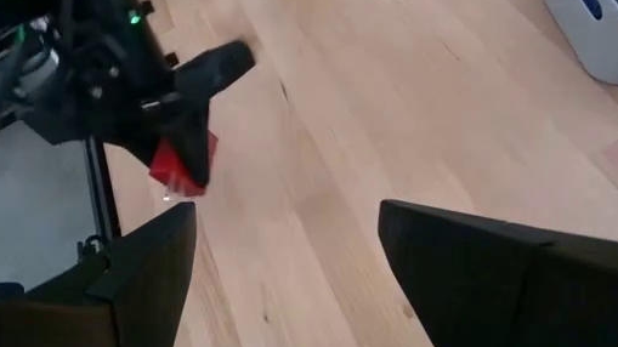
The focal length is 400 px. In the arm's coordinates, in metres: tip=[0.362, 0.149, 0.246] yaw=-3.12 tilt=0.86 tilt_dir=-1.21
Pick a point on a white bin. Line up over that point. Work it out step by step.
White bin: at (606, 39)
Spot straight below the gripper: (382, 297)
Error right in the image: about 0.193 m
Error up in the image: about 0.176 m
Image right, in the arm's axes = (cos(yaw), sin(yaw)) = (cos(-3.12), sin(-3.12)) = (-1.000, -0.022)
Image up, in the arm's axes = (-sin(yaw), cos(yaw)) = (0.022, -1.000)
Move = error right * image right + error up * image up = 0.193 * (-1.000, -0.022) + 0.176 * (0.022, -1.000) = (-0.189, -0.180) m
Target = tip + move = (0.362, 0.149) + (-0.189, -0.180) = (0.173, -0.031) m
Length of the move = sqrt((-0.189)^2 + (-0.180)^2) = 0.261 m
Already lined up (within 0.02 m)? 0.261 >= 0.02, so no
